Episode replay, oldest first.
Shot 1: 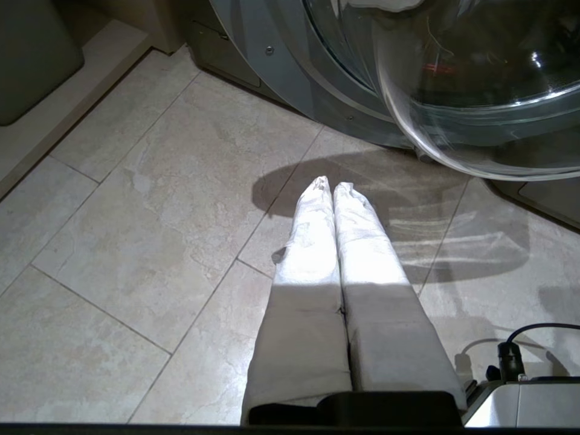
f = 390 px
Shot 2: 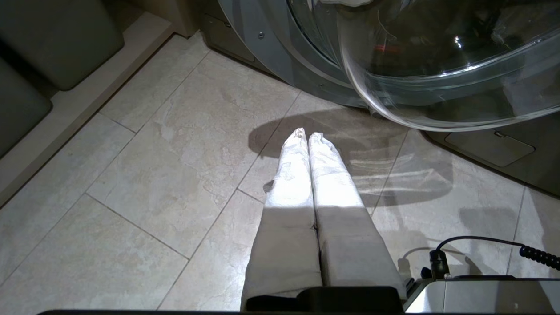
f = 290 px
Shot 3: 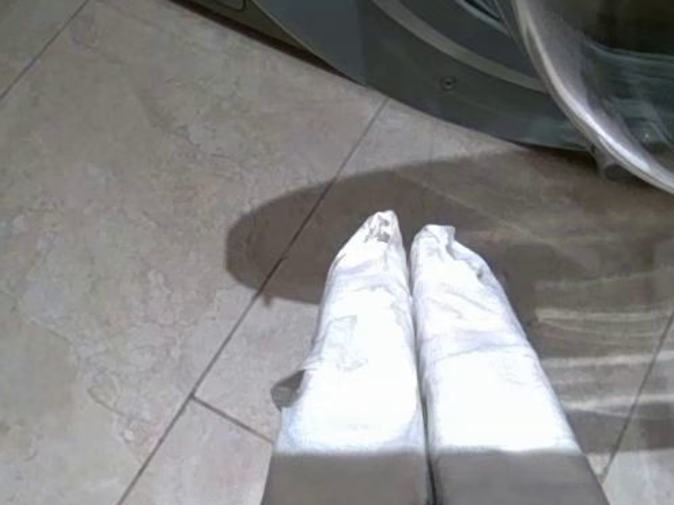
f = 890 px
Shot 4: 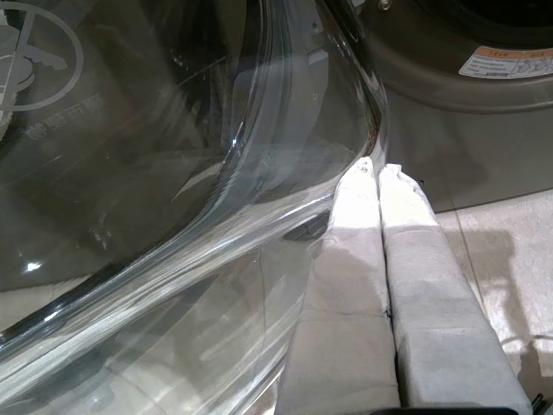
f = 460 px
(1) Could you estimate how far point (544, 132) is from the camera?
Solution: 0.583 m.
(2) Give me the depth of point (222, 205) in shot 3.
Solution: 0.894 m.
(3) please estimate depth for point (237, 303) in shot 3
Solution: 0.844 m.
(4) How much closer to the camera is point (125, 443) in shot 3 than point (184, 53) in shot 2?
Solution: 0.233 m.
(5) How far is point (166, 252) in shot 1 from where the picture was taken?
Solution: 0.820 m.
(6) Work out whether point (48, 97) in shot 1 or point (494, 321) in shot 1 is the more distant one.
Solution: Point (48, 97) in shot 1.
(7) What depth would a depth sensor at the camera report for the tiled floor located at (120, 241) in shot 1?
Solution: 0.833 m.
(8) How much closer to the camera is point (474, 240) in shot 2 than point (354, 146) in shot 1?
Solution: 0.176 m.
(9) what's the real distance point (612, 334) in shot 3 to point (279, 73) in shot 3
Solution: 0.441 m.
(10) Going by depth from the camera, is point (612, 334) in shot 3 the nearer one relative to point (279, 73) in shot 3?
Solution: Yes.
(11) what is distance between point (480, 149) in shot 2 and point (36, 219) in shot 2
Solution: 1.215 m.
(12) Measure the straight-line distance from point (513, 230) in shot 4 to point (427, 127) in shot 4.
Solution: 0.350 m.
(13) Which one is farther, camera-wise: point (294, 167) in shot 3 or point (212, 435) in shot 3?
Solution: Point (294, 167) in shot 3.
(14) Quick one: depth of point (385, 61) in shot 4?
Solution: 0.465 m.
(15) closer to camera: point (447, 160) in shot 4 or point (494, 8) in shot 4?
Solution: Point (494, 8) in shot 4.
